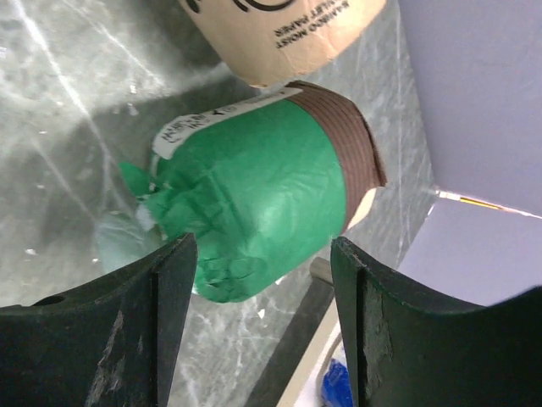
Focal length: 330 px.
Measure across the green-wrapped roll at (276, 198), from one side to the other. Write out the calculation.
True size: about 10.4 cm
Edge pixels: (218, 109), (312, 254)
Size in pixels = sqrt((312 - 218)^2 + (254 - 109)^2) = 173 px
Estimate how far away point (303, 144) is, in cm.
18.5
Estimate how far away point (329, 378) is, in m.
0.321
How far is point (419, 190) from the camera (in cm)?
56.0
